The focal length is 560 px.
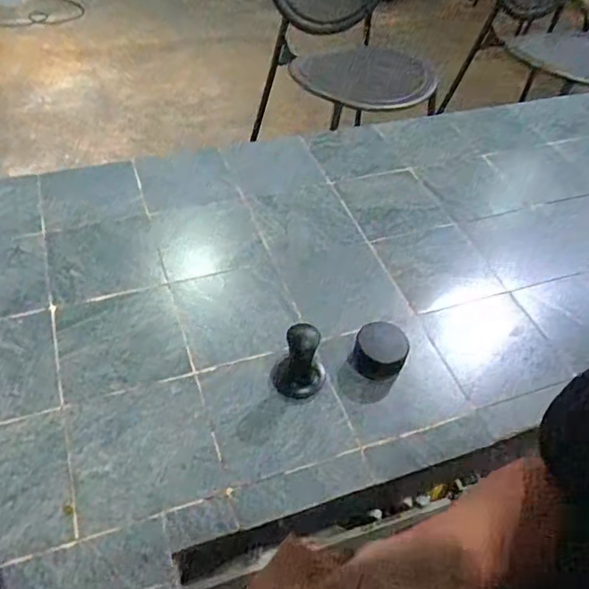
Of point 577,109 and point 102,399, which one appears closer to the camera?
point 102,399

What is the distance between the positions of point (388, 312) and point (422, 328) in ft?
0.158

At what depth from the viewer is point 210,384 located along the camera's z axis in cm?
66.1

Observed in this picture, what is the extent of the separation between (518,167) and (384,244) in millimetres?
404

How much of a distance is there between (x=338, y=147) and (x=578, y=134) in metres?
0.483

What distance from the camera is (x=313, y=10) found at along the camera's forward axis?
1.807 meters

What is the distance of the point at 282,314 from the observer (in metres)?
0.741

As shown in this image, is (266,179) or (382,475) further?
(266,179)

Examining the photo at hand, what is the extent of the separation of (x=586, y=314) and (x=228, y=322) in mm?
499

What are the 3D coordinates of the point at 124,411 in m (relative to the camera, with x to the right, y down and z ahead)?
(-0.190, 0.131, 0.628)

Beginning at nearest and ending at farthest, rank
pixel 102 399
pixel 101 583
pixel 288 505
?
pixel 101 583
pixel 288 505
pixel 102 399

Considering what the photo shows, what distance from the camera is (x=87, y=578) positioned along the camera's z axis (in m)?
0.511

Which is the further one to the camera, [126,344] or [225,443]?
[126,344]

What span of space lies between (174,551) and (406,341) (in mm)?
358

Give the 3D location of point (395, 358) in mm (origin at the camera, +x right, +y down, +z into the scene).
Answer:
(122, 78, 680)

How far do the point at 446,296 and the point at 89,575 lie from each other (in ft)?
1.798

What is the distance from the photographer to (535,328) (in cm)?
76.1

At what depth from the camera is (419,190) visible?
0.957 m

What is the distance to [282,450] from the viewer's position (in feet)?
2.002

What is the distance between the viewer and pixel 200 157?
3.195 feet

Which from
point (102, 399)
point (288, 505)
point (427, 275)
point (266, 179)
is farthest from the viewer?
point (266, 179)

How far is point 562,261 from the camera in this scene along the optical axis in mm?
861

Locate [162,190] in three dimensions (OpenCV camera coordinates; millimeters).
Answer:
(-208, -164, 883)
